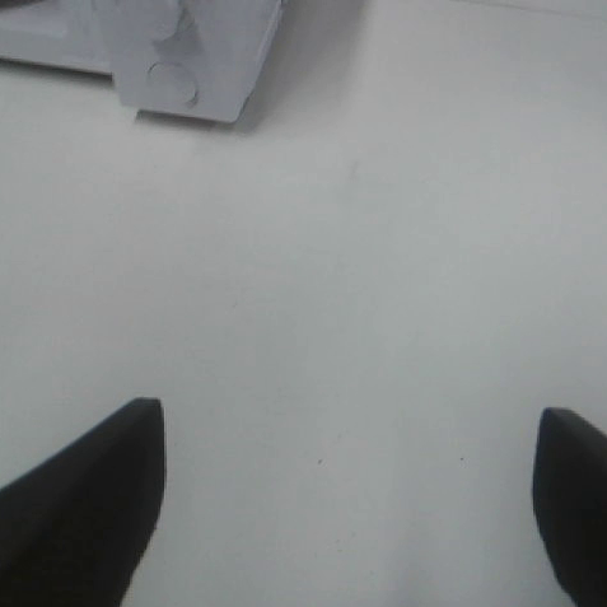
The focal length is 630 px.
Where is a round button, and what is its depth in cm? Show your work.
Location: (172, 83)
Opposite edges: (148, 84), (196, 84)
Span in the image = 196 − 148 = 48 px
Physical span ≈ 3.7 cm
Depth = focal length × physical span ÷ span in the image = 630 × 3.7 ÷ 48 = 48.6 cm
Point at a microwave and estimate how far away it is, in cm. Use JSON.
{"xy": [186, 57], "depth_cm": 44.9}
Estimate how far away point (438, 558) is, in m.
0.332
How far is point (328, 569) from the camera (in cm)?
32.6
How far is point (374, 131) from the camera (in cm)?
51.9
